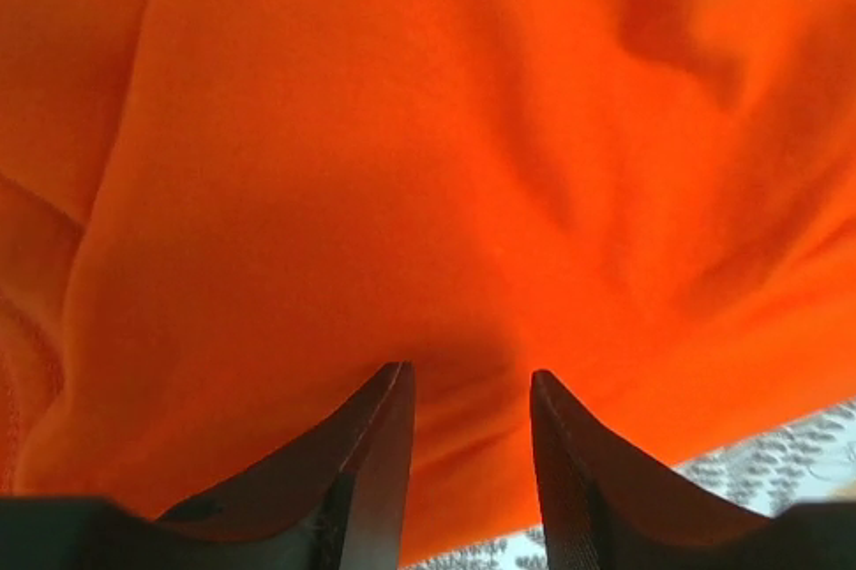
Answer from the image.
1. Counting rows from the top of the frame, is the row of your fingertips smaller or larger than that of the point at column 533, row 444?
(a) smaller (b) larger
a
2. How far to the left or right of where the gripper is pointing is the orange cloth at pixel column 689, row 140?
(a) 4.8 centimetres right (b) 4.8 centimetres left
a
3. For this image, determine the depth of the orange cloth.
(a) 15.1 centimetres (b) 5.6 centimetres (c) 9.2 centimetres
a
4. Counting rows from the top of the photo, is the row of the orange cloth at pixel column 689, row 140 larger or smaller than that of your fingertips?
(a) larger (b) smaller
b
